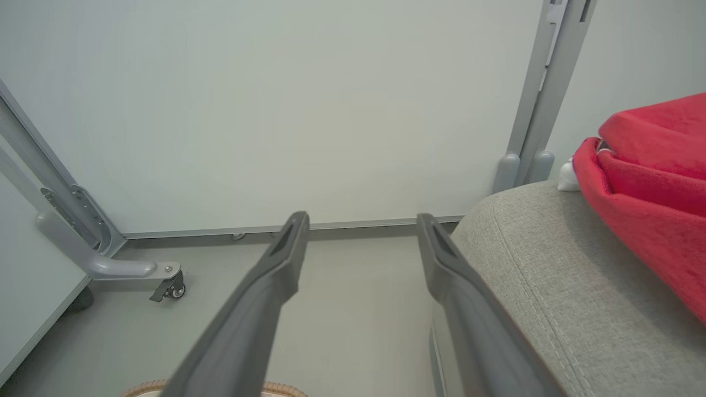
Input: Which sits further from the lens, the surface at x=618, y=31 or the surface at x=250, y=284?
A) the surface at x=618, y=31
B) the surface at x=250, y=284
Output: A
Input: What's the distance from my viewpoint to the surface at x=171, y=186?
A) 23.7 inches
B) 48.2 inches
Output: A
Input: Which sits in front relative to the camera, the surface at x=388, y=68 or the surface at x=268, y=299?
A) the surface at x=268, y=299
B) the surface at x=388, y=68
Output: A
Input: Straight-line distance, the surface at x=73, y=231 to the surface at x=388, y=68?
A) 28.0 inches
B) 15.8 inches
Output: A
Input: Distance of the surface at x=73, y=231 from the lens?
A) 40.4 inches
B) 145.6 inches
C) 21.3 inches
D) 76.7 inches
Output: C
